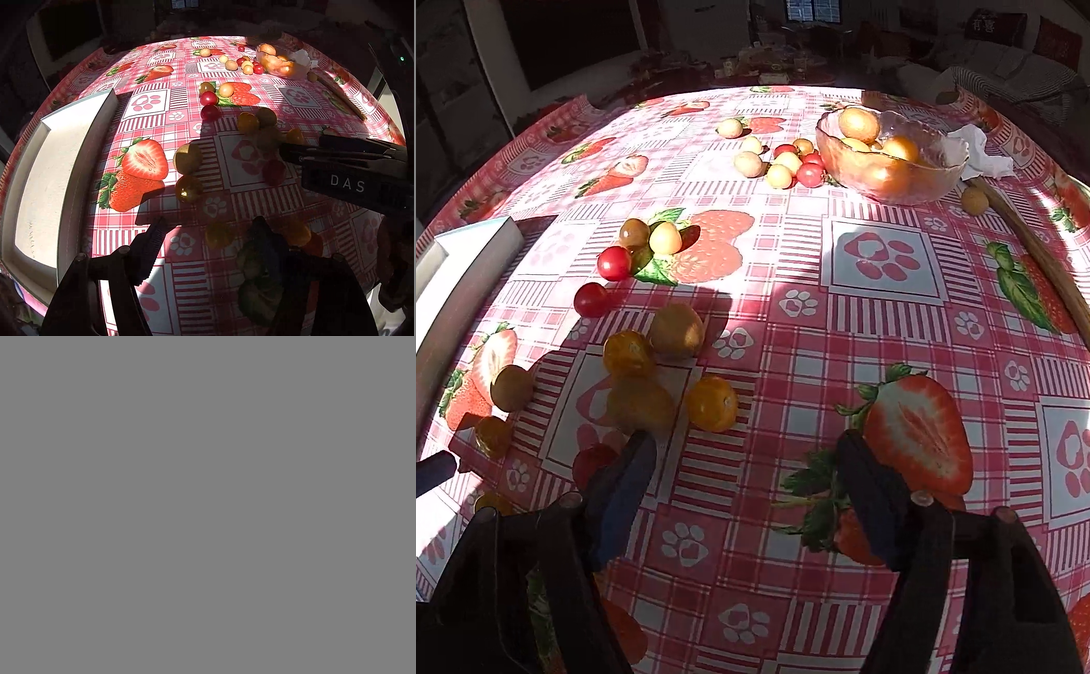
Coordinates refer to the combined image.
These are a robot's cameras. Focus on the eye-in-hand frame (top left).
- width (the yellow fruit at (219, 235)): 2 cm
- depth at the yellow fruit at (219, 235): 11 cm
